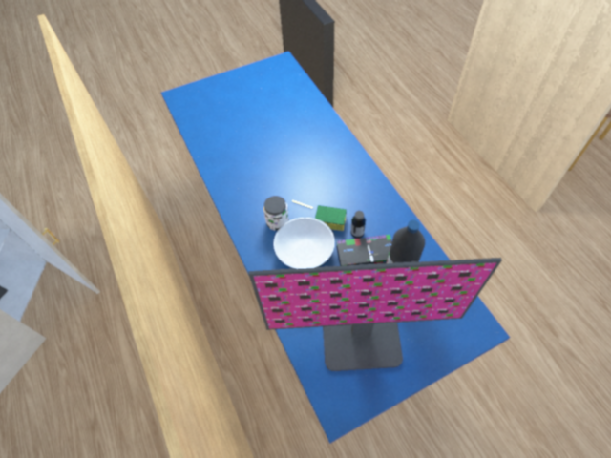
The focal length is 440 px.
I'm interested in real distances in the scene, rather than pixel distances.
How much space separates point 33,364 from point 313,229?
158.5 centimetres

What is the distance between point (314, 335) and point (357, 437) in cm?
85.9

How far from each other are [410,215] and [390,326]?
0.416 meters

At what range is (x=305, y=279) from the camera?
3.024 feet

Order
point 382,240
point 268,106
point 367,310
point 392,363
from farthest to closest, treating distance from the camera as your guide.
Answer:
point 268,106, point 382,240, point 392,363, point 367,310

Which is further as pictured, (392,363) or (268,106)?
(268,106)

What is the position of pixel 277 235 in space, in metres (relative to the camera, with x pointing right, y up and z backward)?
(-0.089, -0.020, -1.422)

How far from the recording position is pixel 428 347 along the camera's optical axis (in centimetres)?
125.4

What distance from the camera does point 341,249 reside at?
1.397 m

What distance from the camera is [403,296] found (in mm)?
1016

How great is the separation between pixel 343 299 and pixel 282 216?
486 millimetres

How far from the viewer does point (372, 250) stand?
1.391 m

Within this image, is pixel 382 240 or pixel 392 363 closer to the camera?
pixel 392 363

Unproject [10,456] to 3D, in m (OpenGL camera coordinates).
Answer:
(-1.236, -0.956, -1.920)

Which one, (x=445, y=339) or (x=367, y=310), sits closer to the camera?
(x=367, y=310)

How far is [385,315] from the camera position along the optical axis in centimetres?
111.1

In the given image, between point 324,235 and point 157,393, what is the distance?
2.492 feet

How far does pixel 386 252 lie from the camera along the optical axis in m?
1.385

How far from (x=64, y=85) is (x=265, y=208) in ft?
2.198

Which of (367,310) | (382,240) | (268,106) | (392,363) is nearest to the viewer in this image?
(367,310)

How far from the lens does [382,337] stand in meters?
1.267

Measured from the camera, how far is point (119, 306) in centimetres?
227.0

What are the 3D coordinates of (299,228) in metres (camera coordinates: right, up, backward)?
(-0.019, 0.001, -1.466)
